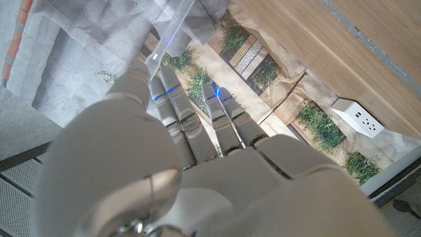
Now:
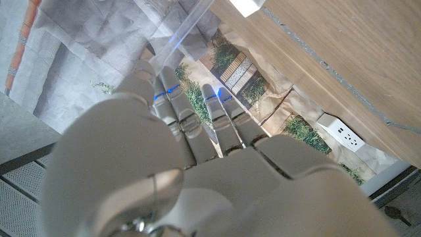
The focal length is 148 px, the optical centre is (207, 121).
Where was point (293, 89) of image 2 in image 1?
[306, 73]
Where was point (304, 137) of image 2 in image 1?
[318, 124]
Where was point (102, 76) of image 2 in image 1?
[104, 63]
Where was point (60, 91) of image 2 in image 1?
[60, 80]
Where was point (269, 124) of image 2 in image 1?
[281, 110]
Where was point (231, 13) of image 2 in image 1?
out of view
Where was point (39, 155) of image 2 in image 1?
[38, 153]
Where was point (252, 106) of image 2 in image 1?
[263, 92]
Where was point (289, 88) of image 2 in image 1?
[301, 72]
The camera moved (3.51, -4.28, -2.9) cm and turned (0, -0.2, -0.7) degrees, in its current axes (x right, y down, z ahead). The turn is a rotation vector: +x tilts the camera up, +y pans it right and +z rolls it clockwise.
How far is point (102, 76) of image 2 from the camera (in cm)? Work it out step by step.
In image 1: (104, 63)
Lens distortion: small, but non-square pixels can throw off triangulation
Depth ≈ 64.5 cm
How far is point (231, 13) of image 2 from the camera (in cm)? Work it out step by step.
In image 1: out of view, so can't triangulate
Depth ≈ 41.7 cm
